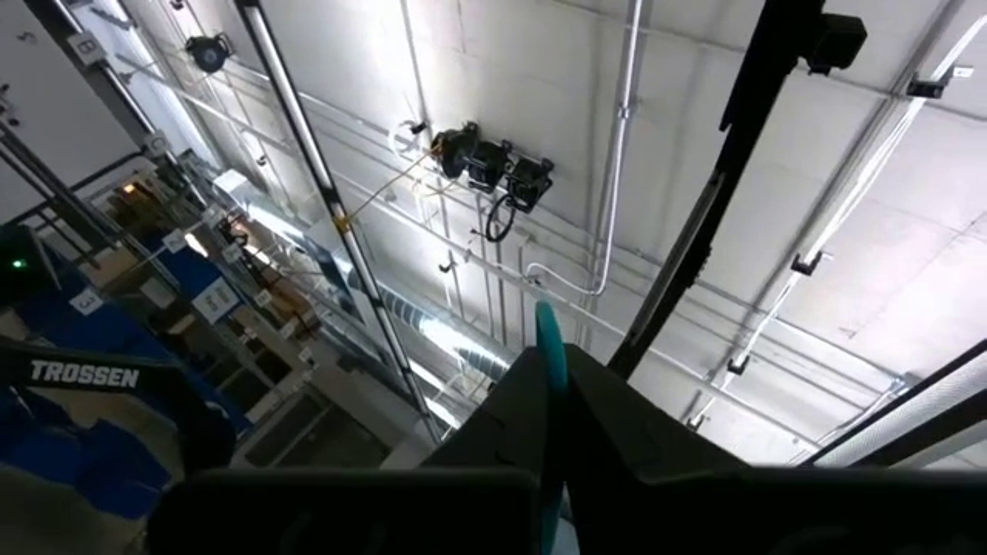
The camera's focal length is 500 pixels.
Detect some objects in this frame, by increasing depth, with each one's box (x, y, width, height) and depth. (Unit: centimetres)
- metal conduit pipe: [544, 0, 443, 123], 185.3 cm
- metal conduit pipe: [524, 0, 128, 298], 242.4 cm
- white paper sign: [69, 288, 34, 28], 247.2 cm
- white paper sign: [163, 230, 24, 23], 265.5 cm
- white paper sign: [193, 278, 46, 46], 288.9 cm
- fluorescent light: [247, 204, 57, 38], 488.6 cm

